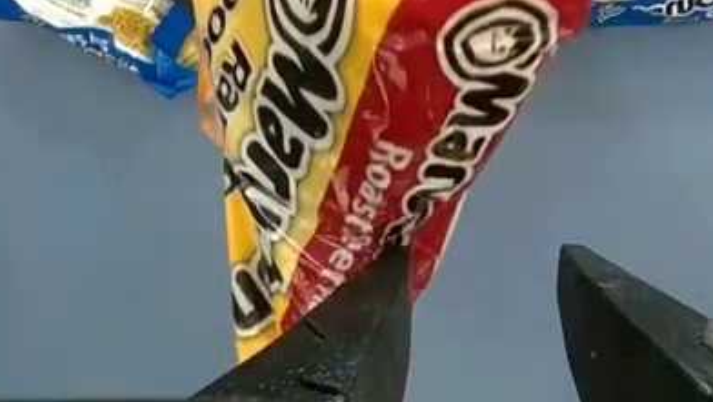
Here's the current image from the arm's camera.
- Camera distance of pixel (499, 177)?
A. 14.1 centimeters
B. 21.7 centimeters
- B
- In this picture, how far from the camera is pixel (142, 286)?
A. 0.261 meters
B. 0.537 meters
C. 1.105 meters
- A
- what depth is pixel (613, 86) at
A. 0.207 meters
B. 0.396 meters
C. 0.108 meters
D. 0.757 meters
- A
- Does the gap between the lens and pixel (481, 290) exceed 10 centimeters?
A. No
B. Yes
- B
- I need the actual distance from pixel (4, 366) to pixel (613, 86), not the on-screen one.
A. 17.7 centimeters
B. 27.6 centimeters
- B
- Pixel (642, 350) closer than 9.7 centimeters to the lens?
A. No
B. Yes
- B
